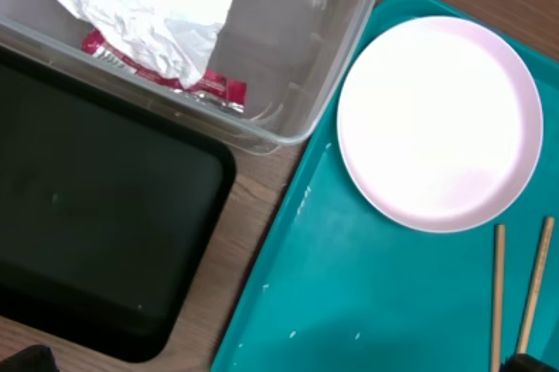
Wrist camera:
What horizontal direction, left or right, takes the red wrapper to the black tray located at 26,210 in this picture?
left
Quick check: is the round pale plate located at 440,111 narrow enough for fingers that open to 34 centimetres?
Yep
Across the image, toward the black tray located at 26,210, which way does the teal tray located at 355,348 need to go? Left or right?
left
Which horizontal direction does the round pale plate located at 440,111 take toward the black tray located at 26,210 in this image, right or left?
left
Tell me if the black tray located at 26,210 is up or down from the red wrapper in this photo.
down
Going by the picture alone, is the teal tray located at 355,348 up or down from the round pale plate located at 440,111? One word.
down
